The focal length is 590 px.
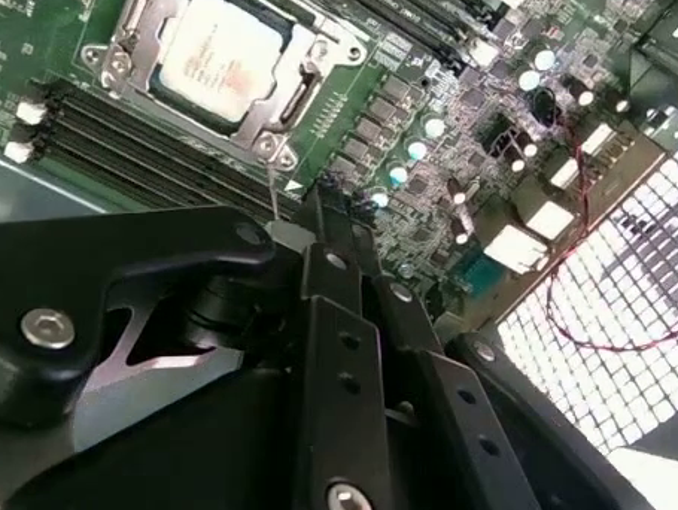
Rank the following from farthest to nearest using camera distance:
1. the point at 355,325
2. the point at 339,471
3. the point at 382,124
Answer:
1. the point at 382,124
2. the point at 355,325
3. the point at 339,471

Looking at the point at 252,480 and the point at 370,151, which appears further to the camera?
the point at 370,151

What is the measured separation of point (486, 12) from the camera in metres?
0.253

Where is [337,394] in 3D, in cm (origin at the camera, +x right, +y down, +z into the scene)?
(0.0, 1.8, 7.9)

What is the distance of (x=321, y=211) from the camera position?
149mm

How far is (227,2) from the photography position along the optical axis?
9.60 inches

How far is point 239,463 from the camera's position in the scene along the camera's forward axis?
0.227ft

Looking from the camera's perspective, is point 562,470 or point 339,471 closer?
point 339,471

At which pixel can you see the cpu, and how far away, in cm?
[218,52], 25.4 cm

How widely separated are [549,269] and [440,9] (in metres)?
0.128

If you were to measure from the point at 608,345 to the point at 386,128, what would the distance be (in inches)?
5.21

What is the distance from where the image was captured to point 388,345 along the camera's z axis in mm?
110

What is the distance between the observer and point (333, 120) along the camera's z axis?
27.9 cm

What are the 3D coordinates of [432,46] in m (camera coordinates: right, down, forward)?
(0.041, -0.091, 0.263)

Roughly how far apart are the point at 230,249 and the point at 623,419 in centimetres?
17.5

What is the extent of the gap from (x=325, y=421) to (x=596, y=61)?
0.830 ft

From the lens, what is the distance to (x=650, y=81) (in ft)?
0.878

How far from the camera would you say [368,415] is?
7.8 cm
